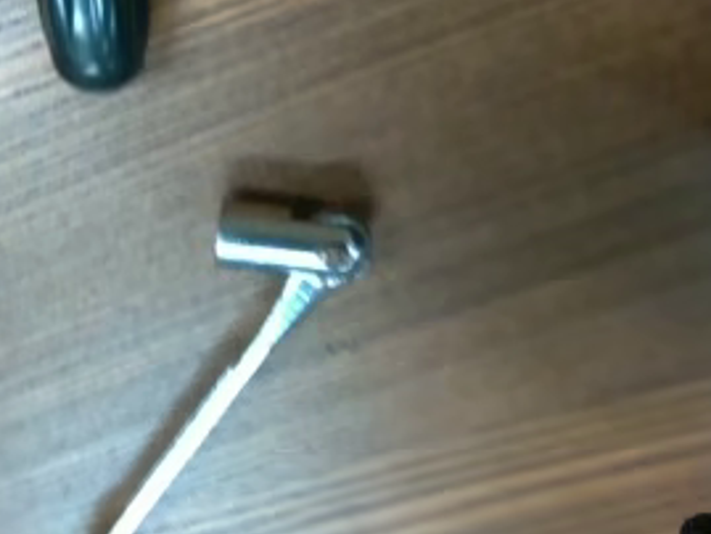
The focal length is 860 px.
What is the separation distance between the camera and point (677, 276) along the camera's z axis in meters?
0.213

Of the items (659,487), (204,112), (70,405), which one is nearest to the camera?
(204,112)

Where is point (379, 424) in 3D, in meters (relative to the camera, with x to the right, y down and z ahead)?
(0.006, 0.040, 0.224)

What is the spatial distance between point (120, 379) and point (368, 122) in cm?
9.0

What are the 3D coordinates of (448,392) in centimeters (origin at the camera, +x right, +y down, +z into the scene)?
(2.3, 3.2, 22.1)

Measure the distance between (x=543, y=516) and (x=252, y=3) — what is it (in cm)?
15.4

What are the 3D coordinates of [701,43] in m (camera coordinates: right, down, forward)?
(0.074, -0.048, 0.191)

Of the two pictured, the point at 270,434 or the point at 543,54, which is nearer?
the point at 543,54

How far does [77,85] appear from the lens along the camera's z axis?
173mm

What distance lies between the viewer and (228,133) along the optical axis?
0.192 metres

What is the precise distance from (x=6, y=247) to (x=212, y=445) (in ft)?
0.240

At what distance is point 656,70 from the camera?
7.60 inches

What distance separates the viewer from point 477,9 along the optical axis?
18.5 cm

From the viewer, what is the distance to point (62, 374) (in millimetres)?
213

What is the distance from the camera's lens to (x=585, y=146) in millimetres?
199

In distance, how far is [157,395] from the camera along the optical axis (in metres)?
0.216

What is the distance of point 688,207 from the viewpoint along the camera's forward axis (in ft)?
0.676

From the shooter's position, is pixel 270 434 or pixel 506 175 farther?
pixel 270 434

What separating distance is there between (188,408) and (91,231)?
5.3cm

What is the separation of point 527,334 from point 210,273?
0.260 feet

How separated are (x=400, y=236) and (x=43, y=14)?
93 millimetres

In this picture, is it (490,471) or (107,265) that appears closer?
(107,265)

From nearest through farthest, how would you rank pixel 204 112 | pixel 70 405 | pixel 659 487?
pixel 204 112 < pixel 70 405 < pixel 659 487
